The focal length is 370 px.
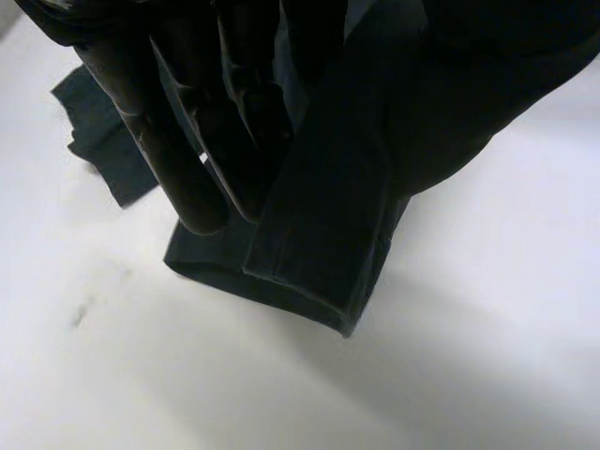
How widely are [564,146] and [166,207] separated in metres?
0.292

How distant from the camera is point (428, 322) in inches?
8.56

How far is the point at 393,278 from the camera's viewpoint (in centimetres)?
23.2

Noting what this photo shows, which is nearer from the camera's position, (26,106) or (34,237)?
(34,237)

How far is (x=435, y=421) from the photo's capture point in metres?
0.198

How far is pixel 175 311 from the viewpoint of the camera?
26.2cm

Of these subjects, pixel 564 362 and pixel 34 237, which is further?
pixel 34 237

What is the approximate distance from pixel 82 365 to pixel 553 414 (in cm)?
30.4

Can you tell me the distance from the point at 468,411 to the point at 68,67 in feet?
1.935

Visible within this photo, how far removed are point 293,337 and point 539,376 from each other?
138 millimetres

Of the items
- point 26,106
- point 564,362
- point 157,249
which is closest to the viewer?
point 564,362

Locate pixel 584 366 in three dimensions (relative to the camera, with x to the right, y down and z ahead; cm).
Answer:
(14.9, 7.2, 19.1)

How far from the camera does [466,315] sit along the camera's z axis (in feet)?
0.702

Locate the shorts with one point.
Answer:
(328, 226)

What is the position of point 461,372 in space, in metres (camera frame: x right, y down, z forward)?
(0.090, 0.081, 0.204)

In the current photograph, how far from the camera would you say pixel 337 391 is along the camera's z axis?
0.706ft

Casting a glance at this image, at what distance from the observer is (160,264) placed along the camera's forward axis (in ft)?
0.926

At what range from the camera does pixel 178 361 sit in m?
0.247
